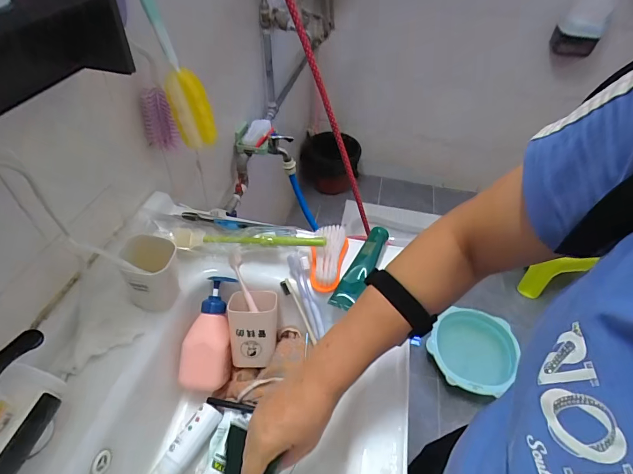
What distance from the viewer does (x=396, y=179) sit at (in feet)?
6.666

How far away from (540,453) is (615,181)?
0.156 m

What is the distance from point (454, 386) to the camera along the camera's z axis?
3.859ft

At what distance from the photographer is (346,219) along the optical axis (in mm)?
1786

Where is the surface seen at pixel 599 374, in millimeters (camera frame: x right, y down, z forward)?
(141, 69, 177)

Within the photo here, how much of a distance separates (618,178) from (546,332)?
97 mm

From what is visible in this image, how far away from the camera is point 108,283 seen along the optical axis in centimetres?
54.5

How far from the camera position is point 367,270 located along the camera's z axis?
0.586m

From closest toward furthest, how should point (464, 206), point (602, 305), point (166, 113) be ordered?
1. point (602, 305)
2. point (464, 206)
3. point (166, 113)

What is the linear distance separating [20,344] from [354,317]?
1.000 feet

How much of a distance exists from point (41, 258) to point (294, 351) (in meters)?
0.349

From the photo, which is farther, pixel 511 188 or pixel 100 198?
pixel 100 198

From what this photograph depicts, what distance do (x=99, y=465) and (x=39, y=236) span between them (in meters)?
0.276

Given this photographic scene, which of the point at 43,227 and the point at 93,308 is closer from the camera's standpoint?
the point at 43,227

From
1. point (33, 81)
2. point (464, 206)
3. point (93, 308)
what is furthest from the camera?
point (93, 308)

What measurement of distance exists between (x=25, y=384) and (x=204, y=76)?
99.1cm

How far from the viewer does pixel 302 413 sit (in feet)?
1.161

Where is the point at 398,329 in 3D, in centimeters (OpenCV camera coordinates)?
(8.1, 9.2, 35.7)

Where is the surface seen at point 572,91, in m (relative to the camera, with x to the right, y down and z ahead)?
(1.009, -0.571, 1.458)

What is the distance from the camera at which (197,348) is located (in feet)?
1.775

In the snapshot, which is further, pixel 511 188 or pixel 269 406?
pixel 269 406

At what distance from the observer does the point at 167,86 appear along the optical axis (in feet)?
1.794

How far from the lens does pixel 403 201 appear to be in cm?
189.4
